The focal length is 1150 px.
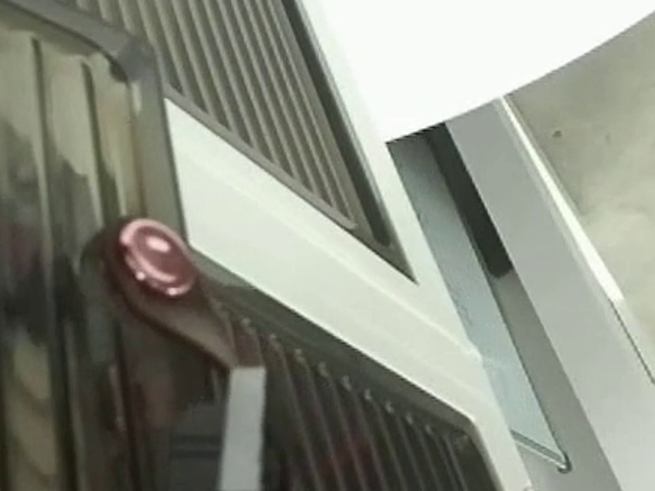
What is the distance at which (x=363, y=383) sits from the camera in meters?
0.366

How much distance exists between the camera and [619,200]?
81.99 inches

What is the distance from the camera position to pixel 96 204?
0.290m

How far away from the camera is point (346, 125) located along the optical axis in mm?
508

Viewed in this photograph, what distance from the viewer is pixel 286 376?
32.8 centimetres

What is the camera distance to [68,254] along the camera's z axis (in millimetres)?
268

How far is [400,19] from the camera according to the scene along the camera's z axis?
2.209 ft

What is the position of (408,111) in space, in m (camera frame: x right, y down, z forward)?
(0.050, -0.083, 0.729)

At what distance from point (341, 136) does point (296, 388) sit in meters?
0.197

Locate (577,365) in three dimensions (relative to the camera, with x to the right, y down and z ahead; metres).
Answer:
(0.182, 0.088, 0.840)

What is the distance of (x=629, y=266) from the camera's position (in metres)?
2.241

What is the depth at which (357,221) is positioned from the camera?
1.507 ft

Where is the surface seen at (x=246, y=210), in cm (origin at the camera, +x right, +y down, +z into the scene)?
(-2.7, -1.1, 37.4)

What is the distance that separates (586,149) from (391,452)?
167.9 centimetres
